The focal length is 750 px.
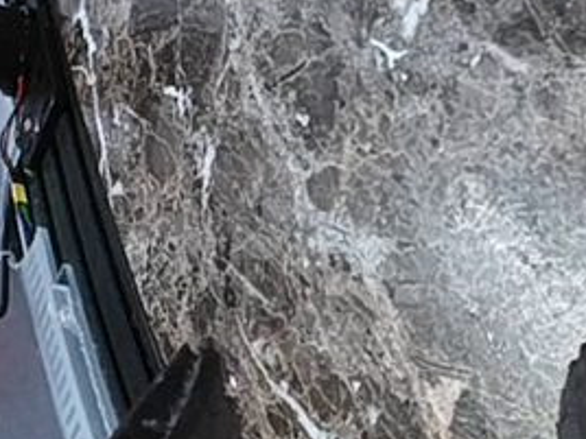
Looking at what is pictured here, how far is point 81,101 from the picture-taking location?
448mm

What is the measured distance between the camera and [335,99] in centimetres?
25.2

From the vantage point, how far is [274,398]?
10.49 inches

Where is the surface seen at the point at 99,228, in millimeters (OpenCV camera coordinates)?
(-106, 6, 404)

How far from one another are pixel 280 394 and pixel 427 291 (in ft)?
0.259

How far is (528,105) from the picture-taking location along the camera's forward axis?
0.188 m

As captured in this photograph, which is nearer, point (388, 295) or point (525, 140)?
point (525, 140)

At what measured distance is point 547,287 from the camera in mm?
180

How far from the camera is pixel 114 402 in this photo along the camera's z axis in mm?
375

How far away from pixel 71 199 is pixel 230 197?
183 millimetres

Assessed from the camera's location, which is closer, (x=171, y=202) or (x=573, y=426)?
(x=573, y=426)

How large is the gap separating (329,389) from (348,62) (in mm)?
110

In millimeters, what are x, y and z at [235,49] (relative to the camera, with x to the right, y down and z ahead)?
(-25, -71, 308)

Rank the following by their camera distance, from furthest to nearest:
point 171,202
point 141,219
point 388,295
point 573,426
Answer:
point 141,219
point 171,202
point 388,295
point 573,426

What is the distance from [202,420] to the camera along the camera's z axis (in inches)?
2.74

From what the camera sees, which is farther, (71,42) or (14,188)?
(14,188)

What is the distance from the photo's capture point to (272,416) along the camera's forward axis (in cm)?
26.7

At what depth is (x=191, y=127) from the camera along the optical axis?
0.330 metres

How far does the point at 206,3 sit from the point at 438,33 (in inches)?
5.94

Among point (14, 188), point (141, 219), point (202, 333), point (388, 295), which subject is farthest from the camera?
point (14, 188)

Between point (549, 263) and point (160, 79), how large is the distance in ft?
0.779

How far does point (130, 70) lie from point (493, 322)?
0.269m

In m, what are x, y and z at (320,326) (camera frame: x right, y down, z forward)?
(0.009, 0.036, 0.249)
